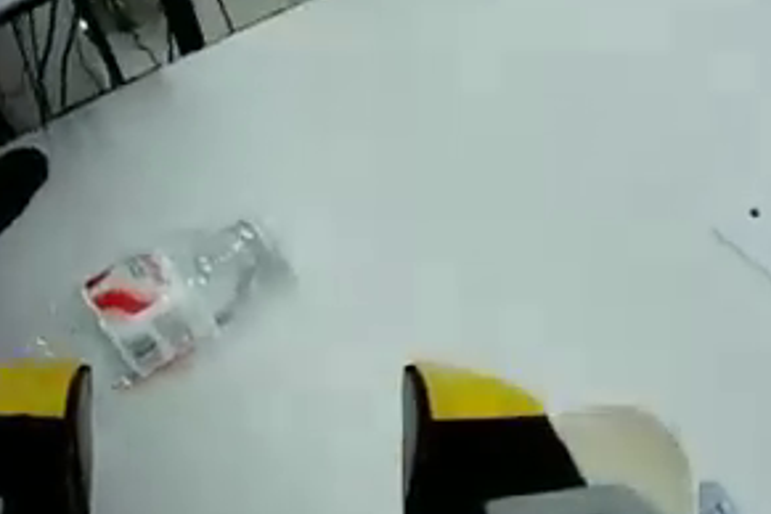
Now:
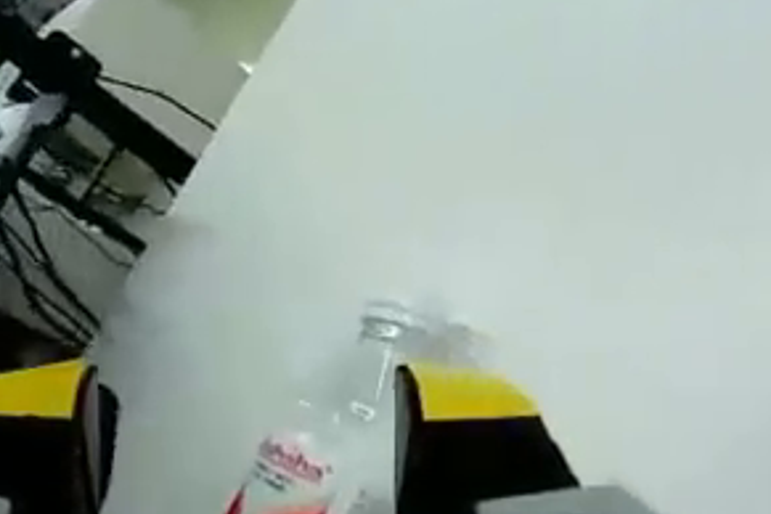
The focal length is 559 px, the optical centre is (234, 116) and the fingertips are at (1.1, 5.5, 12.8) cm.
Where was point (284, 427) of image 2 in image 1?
[157, 248]
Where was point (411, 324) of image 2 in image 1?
[260, 238]
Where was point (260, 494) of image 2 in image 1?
[122, 275]
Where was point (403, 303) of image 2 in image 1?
[265, 223]
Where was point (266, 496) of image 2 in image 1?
[125, 277]
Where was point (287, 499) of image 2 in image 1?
[136, 284]
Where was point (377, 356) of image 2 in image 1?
[233, 242]
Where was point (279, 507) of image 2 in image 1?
[129, 286]
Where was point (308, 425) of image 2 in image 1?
[169, 256]
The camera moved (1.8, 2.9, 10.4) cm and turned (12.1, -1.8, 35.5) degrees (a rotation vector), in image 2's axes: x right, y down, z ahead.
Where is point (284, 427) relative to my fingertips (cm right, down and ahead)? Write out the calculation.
In image 1: (157, 248)
Lens distortion: too large to triangulate
Estimated depth ≈ 17.0 cm
Right of the camera ≈ 1.7 cm
Down from the camera ≈ 10.7 cm
Offset = (right, down, depth) − fingertips = (1.7, 10.7, 17.0) − (1.1, 5.5, 12.8) = (0.6, 5.2, 4.2) cm
If I closed now, would that point be between the fingertips? no
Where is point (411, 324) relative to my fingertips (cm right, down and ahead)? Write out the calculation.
In image 1: (260, 238)
Lens distortion: too large to triangulate
Estimated depth ≈ 17.8 cm
Right of the camera ≈ 6.2 cm
Down from the camera ≈ 7.3 cm
Offset = (right, down, depth) − fingertips = (6.2, 7.3, 17.8) − (1.1, 5.5, 12.8) = (5.1, 1.8, 5.0) cm
If I closed now, would that point be between the fingertips? no
